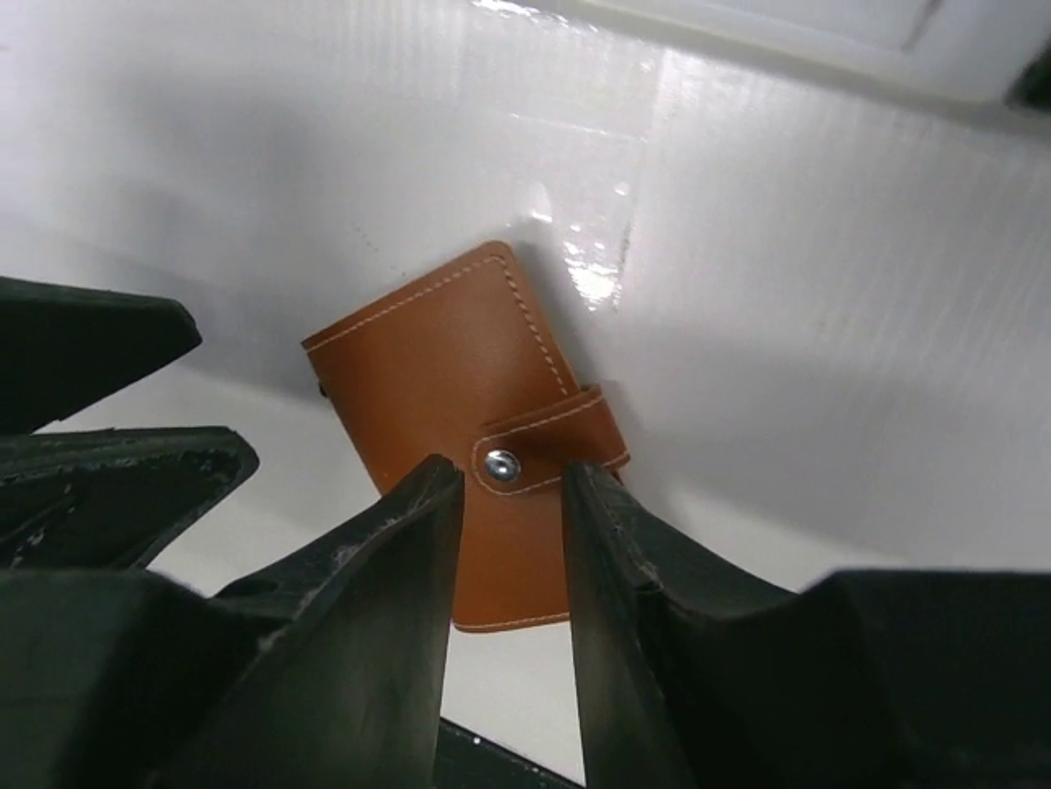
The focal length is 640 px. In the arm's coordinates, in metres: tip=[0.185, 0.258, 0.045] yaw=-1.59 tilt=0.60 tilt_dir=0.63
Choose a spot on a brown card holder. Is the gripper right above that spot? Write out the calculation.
Brown card holder: pixel (450, 369)
Going straight down, the gripper lands at: (540, 449)
Offset right in the image ≈ -0.026 m
Offset up in the image ≈ 0.017 m
Image right, in the arm's axes = (cos(yaw), sin(yaw)) = (cos(-1.59), sin(-1.59)) = (-0.019, -1.000)
Image up, in the arm's axes = (-sin(yaw), cos(yaw)) = (1.000, -0.019)
Move = offset right × image right + offset up × image up = -0.026 × (-0.019, -1.000) + 0.017 × (1.000, -0.019) = (0.017, 0.026) m
Target = tip + move = (0.185, 0.258) + (0.017, 0.026) = (0.202, 0.284) m
Distance to move = √(0.017² + 0.026²) = 0.031 m
Lined up (within 0.02 m)? 0.031 ≥ 0.02, so no
